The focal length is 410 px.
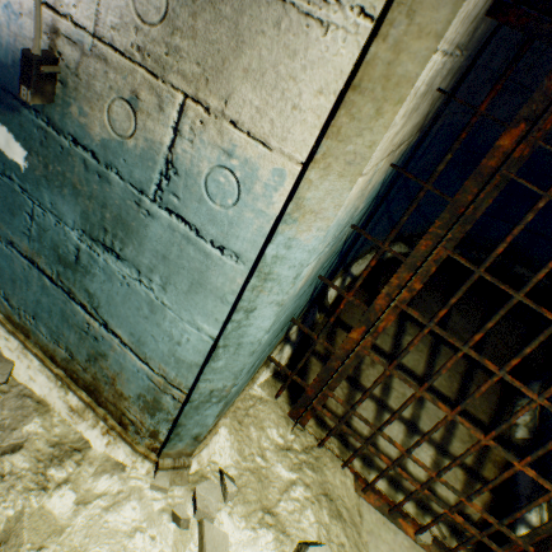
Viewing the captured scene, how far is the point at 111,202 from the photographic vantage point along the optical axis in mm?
1273

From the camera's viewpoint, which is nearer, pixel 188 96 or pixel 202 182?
pixel 188 96

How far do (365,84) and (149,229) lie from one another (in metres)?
0.77

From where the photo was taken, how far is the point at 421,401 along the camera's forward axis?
295cm

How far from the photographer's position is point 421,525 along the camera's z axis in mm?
2204

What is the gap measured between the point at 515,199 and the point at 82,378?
475cm

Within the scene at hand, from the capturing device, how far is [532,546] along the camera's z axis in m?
1.93

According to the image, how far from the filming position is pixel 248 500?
6.24 ft

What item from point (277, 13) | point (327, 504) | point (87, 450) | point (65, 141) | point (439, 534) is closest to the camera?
point (277, 13)

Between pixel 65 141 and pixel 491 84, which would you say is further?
pixel 491 84

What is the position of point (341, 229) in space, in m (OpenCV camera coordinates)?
(0.23, -0.17, 1.45)

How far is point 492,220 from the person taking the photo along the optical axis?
15.8 feet

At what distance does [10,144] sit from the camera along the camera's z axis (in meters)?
1.39

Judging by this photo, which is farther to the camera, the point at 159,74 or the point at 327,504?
the point at 327,504

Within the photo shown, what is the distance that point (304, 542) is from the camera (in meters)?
1.77

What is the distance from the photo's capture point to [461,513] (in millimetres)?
2439

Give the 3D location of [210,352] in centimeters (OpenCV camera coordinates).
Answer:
(-21, 24, 136)

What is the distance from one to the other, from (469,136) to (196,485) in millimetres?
3443

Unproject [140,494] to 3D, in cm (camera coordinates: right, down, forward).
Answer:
(-53, 84, 171)

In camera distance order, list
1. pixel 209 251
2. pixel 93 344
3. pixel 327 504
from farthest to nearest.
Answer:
pixel 327 504 > pixel 93 344 > pixel 209 251

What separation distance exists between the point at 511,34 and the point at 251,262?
104 inches

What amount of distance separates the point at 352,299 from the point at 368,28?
1.25m

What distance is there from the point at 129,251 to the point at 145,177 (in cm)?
28
